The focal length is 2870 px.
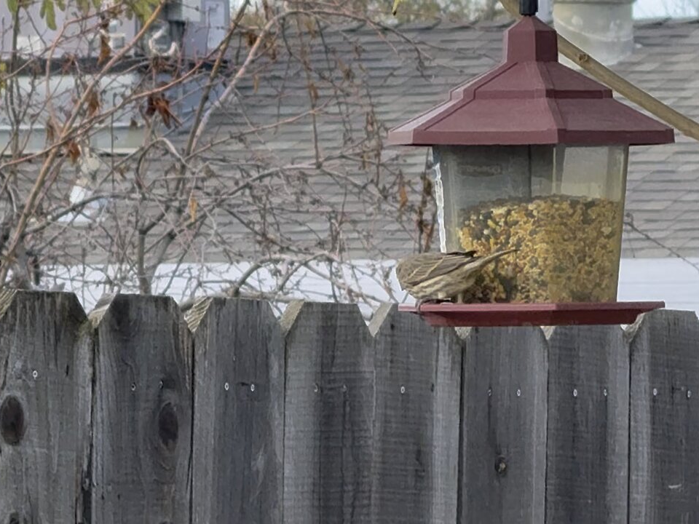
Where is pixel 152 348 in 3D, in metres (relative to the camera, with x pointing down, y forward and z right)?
(0.18, 5.93, -0.41)

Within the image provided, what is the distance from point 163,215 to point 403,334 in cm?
352

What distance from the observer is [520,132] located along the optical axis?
193 inches

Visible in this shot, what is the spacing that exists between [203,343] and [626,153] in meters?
1.04

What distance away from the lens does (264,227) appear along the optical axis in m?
10.3

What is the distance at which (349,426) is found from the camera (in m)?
6.35

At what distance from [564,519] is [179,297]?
9.62m

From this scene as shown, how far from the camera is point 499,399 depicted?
6680 mm

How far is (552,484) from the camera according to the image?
681 cm

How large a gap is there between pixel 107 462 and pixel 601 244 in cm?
112

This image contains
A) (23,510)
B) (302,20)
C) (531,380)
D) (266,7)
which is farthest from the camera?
(302,20)

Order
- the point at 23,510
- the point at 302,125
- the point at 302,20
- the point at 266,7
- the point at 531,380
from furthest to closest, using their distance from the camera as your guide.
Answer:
the point at 302,125, the point at 302,20, the point at 266,7, the point at 531,380, the point at 23,510

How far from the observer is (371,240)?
12.3 m

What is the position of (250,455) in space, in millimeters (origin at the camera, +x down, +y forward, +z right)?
(413, 6144, -213)

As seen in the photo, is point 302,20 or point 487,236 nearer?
point 487,236

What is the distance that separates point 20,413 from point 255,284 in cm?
1048

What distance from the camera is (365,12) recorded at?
467 inches

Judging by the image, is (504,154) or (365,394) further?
(365,394)

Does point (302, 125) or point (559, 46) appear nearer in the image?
point (559, 46)

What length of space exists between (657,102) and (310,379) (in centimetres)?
262

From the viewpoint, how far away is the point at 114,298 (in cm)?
586

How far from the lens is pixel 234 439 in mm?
6113

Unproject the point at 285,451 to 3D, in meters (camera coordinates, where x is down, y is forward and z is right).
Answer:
(0.41, 6.22, -0.14)
